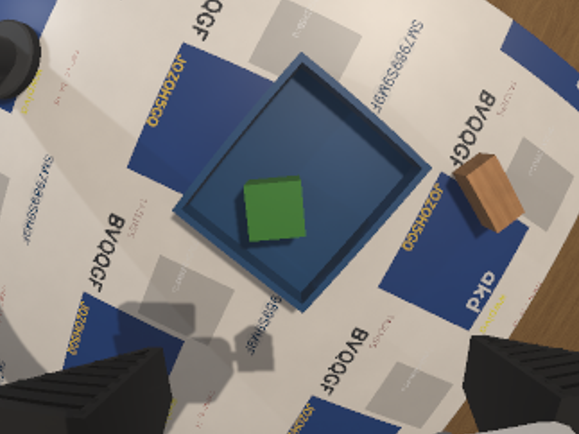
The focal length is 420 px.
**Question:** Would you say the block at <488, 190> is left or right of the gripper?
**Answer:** right

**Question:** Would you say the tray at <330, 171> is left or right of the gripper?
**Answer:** right

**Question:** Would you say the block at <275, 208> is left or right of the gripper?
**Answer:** left

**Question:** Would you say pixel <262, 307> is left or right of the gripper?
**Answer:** left

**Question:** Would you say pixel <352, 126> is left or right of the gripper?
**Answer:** right

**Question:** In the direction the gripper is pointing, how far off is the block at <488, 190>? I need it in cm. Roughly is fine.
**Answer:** 28

